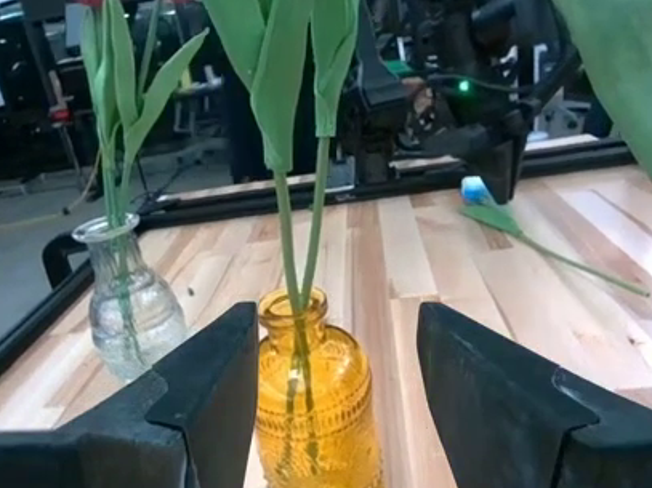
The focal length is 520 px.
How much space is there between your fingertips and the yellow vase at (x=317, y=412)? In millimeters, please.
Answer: 135 millimeters
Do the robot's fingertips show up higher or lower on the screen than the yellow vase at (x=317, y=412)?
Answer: higher
